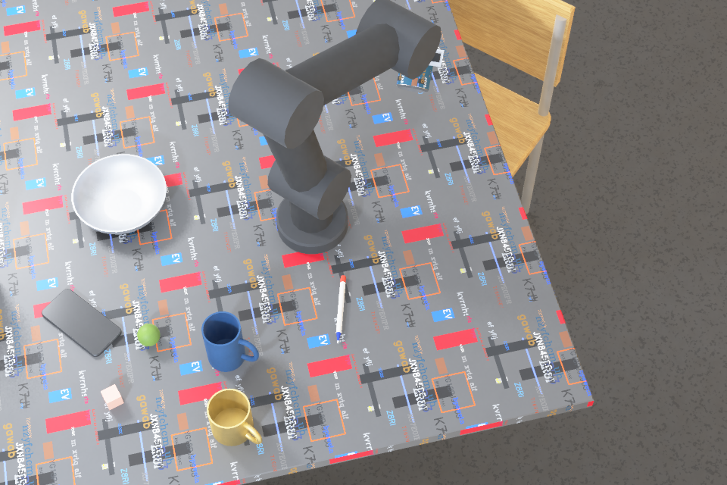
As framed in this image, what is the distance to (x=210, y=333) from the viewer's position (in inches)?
89.75

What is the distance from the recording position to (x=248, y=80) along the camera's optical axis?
2.004 meters

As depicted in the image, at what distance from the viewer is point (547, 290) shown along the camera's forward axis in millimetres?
2382

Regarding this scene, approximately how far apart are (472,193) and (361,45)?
1.626 ft

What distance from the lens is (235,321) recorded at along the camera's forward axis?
224.3cm

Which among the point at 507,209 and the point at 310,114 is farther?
the point at 507,209

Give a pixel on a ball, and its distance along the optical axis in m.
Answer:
[148,335], 2.287 m

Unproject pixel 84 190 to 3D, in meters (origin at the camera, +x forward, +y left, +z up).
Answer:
(2.479, 0.561, 0.104)

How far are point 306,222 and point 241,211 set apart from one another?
0.557 feet

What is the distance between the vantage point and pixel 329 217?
2.402m

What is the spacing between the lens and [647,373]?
3299mm

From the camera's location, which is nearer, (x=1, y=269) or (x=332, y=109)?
(x=1, y=269)

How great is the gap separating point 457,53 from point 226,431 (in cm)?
102.4

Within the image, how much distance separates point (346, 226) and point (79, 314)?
1.773 ft

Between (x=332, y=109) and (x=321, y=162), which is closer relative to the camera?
(x=321, y=162)

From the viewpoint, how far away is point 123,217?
246.9 cm

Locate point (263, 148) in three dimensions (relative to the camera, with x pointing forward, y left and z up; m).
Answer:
(2.565, 0.207, 0.196)

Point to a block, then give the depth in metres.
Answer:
(112, 397), 2.233 metres

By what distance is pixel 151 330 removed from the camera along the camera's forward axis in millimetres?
2291
